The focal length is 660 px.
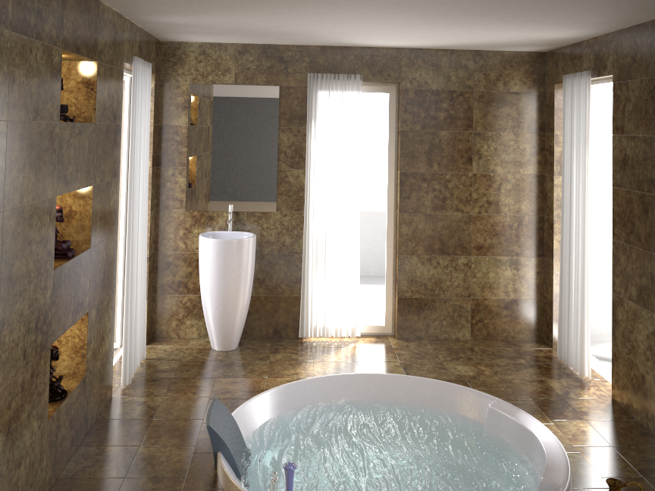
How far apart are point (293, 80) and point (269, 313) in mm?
1982

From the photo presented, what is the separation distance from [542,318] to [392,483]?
9.62 feet

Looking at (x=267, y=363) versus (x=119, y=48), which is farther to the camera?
(x=267, y=363)

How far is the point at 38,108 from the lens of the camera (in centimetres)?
284

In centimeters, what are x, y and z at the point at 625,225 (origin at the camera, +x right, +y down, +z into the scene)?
(196, -14, 440)

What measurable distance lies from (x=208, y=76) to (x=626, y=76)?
3.24 m

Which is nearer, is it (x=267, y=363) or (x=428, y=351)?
(x=267, y=363)

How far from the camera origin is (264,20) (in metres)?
4.15

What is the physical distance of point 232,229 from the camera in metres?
5.65

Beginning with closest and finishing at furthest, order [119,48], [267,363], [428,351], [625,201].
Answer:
[119,48] → [625,201] → [267,363] → [428,351]

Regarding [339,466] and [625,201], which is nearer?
[339,466]

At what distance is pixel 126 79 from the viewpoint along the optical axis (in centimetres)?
514

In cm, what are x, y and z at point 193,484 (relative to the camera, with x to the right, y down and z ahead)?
(-62, 108, 334)

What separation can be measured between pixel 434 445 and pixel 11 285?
235 centimetres

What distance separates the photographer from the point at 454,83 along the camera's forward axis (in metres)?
5.54

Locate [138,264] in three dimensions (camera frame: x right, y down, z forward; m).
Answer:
(-1.38, 0.13, 4.91)

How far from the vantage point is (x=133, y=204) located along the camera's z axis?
4621 mm

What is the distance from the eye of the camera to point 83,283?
375 centimetres

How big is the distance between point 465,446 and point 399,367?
55.2 inches

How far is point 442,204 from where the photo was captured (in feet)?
18.8

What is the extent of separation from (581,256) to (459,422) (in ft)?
5.47

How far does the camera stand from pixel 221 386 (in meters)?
4.47

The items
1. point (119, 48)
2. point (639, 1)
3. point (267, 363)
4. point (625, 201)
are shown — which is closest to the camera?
point (639, 1)
